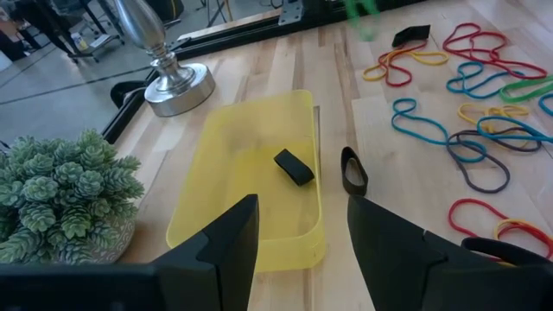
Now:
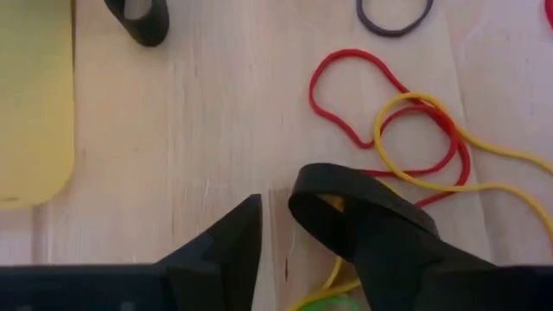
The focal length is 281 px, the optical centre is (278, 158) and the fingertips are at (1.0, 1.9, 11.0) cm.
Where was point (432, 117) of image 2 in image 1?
[527, 231]
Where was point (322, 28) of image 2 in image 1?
[448, 189]
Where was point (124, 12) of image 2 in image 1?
[350, 182]
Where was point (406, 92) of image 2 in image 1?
[507, 219]
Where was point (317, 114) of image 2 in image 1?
[455, 229]
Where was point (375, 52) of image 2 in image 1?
[482, 200]
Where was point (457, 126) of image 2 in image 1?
[549, 236]
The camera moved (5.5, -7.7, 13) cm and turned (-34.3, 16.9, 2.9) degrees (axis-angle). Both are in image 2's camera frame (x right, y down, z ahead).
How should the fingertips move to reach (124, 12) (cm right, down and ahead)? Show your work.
In image 1: (350, 182)
Lens distortion: small
Without the rotation = (350, 182) rotated by (34.3, -16.9, -2.9) degrees = (264, -2)
Shift in x = 264 − 124 = 140 px
Pixels from centre = 264 − 278 = -14 px
Depth = (focal length × move right − pixels from centre × move ahead) / shift = (281 × 5.5 − (-14) × 13) / 140 = (1545.5 − (-182)) / 140 = 1727.5 / 140 = 12.3 cm
Right of the camera = (x − centre x) × depth / focal length = (124 − 278) × 12.3 / 281 = -6.7 cm
Down from the camera = (y − centre y) × depth / focal length = (12 − 158) × 12.3 / 281 = -6.4 cm
Offset = (right, down, depth) − fingertips = (-6.7, -6.4, 12.3) − (1.0, 1.9, 11.0) = (-7.7, -8.3, 1.3) cm
Between the fingers? no
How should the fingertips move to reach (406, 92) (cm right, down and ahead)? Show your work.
In image 1: (507, 219)
Lens distortion: too large to triangulate
Estimated depth ≈ 12.1 cm
Right of the camera = (x − centre x) × depth / focal length = (406 − 278) × 12.1 / 281 = 5.5 cm
Down from the camera = (y − centre y) × depth / focal length = (92 − 158) × 12.1 / 281 = -2.8 cm
Offset = (right, down, depth) − fingertips = (5.5, -2.8, 12.1) − (1.0, 1.9, 11.0) = (4.5, -4.7, 1.1) cm
Between the fingers? no
